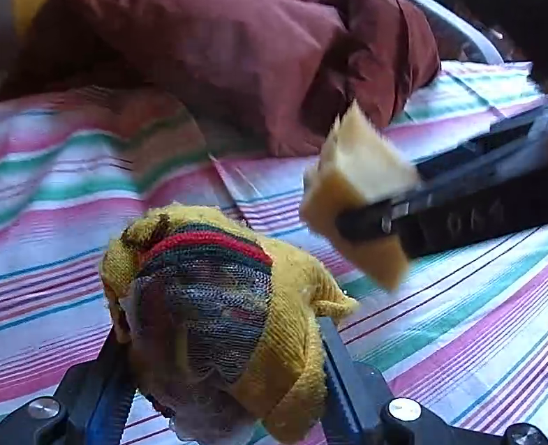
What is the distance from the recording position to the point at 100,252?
23.1 cm

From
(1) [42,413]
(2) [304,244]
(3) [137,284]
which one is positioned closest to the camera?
(1) [42,413]

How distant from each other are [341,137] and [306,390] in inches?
6.04

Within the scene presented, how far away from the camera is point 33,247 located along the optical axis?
221 millimetres

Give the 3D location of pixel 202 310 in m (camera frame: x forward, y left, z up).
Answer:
(0.087, 0.014, -0.018)

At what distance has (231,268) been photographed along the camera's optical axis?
92 mm

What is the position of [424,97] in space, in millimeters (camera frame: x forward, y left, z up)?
(435, -166, 133)

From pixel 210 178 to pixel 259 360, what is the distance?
0.210 metres

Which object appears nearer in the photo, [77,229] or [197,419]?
[197,419]

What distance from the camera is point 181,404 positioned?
96mm

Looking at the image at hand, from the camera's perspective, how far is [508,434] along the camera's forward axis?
0.226 feet

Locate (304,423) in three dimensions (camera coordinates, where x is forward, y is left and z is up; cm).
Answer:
(9.7, -0.8, -4.9)

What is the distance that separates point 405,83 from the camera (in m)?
0.348

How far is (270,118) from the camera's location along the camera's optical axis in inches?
11.54

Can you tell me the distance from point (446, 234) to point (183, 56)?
234 mm

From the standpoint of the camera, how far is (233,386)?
91 mm

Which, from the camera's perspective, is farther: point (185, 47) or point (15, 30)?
point (15, 30)

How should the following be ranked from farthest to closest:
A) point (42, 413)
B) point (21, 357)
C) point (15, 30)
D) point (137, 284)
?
point (15, 30), point (21, 357), point (137, 284), point (42, 413)

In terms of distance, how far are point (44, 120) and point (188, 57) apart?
125mm

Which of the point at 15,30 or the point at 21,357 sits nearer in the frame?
the point at 21,357

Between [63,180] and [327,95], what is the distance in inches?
8.07

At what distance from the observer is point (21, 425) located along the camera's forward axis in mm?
64

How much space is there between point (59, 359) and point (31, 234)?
3.30 inches
